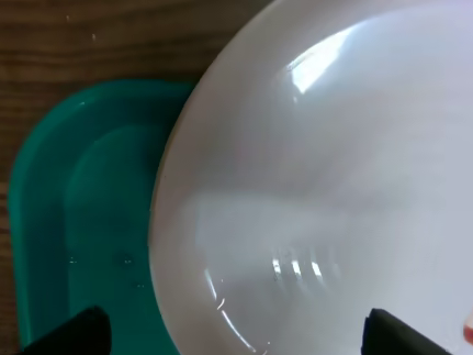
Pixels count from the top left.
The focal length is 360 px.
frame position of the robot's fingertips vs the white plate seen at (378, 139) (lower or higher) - Lower.
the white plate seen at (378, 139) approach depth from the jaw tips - 5.4 centimetres.
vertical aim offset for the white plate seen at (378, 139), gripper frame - Up: 3.5 centimetres.
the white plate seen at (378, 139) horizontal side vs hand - Right.
